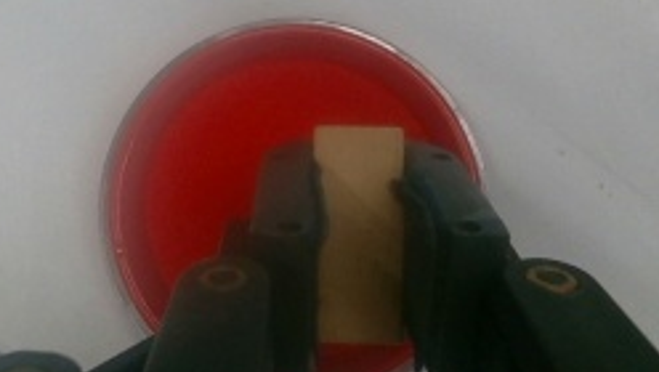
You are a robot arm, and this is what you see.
For this image, determine the depth of the tan wooden block at (357, 264).

9.3 cm.

For this image, determine the depth of the surface at (349, 333).

9.3 cm.

For this image, determine the depth of the surface at (320, 152).

9.4 cm.

For this image, determine the depth of the surface at (182, 187).

11.7 cm.

